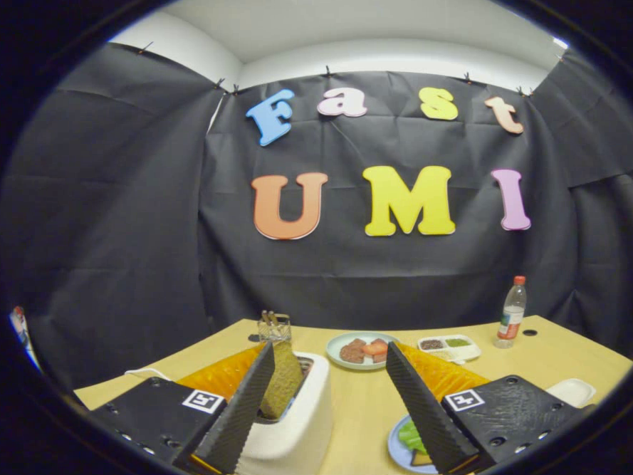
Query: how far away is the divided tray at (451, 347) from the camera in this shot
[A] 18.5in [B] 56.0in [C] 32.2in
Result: A
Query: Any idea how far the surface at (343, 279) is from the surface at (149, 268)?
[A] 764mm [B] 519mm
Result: A
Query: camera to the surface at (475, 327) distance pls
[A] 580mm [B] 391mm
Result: A
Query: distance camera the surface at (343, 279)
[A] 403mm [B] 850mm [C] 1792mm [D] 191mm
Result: B
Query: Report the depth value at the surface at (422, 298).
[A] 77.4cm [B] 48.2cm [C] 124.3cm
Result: A
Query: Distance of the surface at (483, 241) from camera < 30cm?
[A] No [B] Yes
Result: A
